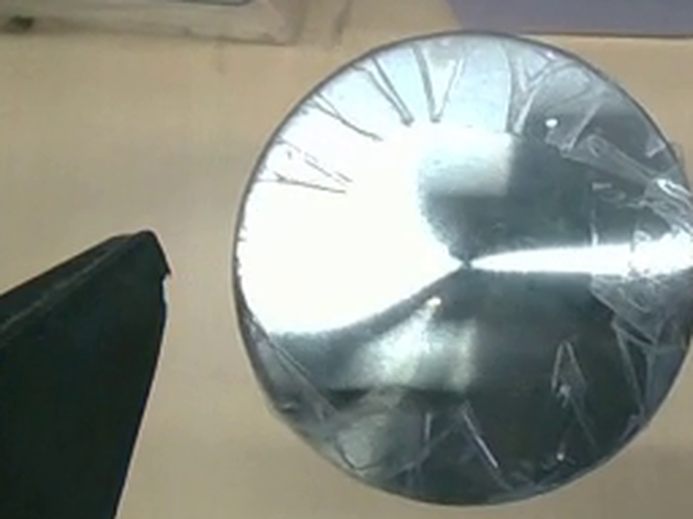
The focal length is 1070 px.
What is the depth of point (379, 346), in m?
0.15
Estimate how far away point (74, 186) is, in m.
0.31
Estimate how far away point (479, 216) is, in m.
0.15
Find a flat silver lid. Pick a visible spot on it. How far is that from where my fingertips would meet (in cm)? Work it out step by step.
Where the fingertips would meet: at (452, 257), depth ≈ 14.9 cm
Flat silver lid: at (466, 267), depth ≈ 15.0 cm
Forward = object depth − fingertip depth = 15.0 − 14.9 = 0.1 cm
Right of the fingertips ≈ 0.2 cm
Down from the fingertips ≈ 0.2 cm
Total distance = √(forward² + right² + down²) = √(0.1² + 0.2² + 0.2²) = 0.3 cm
